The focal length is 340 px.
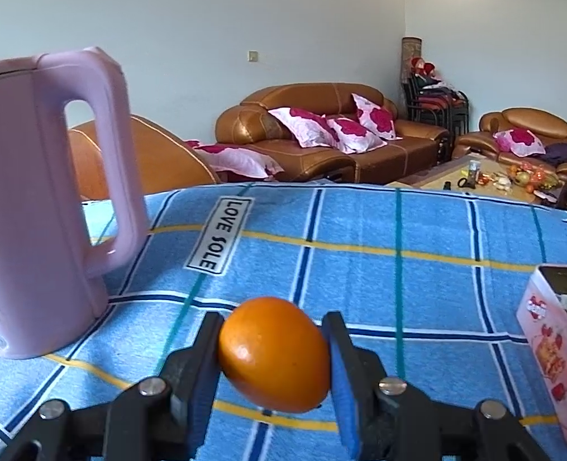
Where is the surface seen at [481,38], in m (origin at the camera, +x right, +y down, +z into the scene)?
(2.394, -2.308, 3.125)

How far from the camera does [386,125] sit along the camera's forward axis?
2873mm

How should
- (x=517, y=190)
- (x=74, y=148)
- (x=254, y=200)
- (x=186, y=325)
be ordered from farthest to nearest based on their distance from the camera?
1. (x=517, y=190)
2. (x=74, y=148)
3. (x=254, y=200)
4. (x=186, y=325)

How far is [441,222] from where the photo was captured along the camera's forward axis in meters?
0.298

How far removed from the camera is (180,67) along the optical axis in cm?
209.2

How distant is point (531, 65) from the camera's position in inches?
110.43

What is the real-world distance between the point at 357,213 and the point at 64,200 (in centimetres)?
24.9

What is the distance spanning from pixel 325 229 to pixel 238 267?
85 mm

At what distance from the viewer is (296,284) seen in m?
0.267

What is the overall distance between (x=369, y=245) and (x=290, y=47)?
9.402 ft

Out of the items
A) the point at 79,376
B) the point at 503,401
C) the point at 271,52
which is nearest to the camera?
the point at 503,401

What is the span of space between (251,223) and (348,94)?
2974 millimetres

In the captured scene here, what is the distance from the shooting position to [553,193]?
148.8 cm

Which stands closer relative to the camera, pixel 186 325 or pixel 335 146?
pixel 186 325

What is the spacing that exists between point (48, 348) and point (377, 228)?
0.297 metres

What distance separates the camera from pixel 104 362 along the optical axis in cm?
20.3

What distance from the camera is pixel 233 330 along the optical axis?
9.9 cm

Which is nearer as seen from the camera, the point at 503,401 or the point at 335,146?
the point at 503,401

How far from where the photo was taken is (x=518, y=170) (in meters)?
1.648

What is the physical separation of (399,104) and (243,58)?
228.3 centimetres

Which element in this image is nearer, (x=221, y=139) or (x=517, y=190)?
(x=517, y=190)

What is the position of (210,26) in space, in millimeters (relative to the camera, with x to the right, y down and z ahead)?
(-518, -1483, 2125)

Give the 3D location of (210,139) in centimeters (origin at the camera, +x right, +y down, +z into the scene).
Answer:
(-53.9, -67.1, 243.2)
